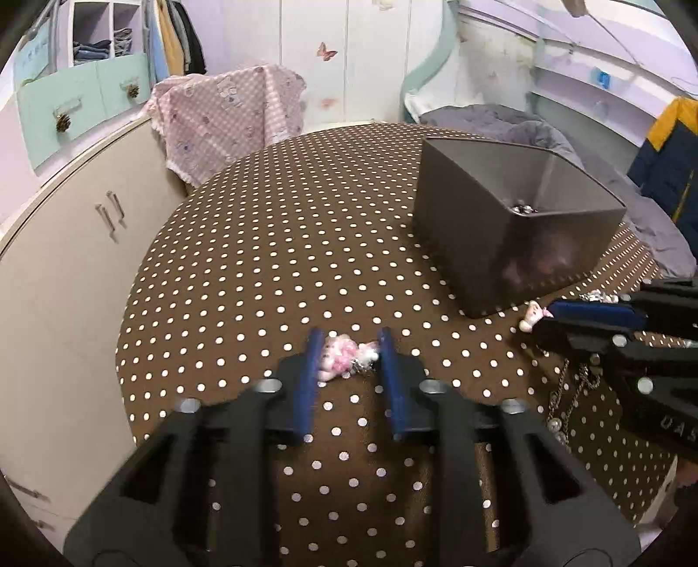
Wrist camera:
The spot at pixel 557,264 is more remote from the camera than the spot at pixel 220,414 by 5.4 cm.
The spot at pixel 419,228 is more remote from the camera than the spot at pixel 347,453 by 9.4 cm.
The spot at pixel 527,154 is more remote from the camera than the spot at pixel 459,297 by 2.7 cm.
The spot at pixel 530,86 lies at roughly 139.2 cm from the camera.
